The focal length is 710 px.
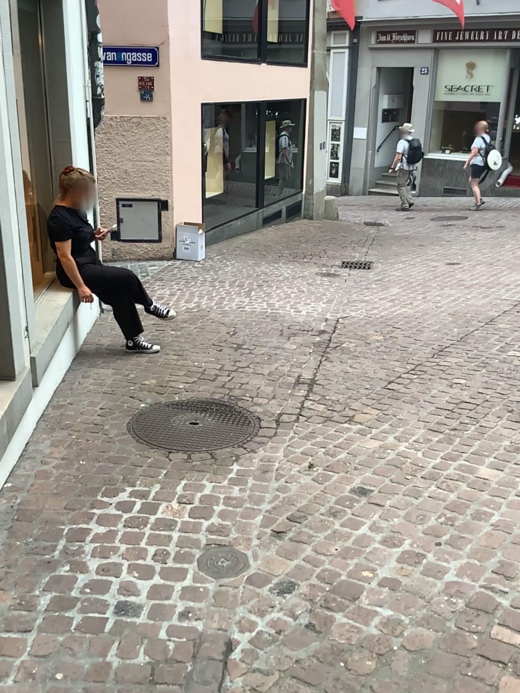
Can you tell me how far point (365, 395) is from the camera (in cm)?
433

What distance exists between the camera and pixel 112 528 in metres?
2.88

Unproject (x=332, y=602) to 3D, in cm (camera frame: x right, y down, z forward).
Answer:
(24, 87, 244)

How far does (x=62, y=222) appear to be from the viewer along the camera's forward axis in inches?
189

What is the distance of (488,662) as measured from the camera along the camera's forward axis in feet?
6.90

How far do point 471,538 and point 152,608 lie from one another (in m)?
1.22

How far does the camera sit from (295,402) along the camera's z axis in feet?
14.0

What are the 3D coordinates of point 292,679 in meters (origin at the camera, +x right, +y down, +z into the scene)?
(0.09, 0.97, 2.11)

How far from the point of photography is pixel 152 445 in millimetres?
3673

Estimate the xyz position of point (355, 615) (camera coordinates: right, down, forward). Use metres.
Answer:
(0.31, 0.88, 2.36)

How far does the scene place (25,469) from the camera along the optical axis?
335 centimetres

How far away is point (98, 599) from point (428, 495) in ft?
4.76

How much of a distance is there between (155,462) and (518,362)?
8.62ft

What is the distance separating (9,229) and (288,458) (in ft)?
5.68

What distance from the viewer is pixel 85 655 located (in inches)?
86.0

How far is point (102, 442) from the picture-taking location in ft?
12.1
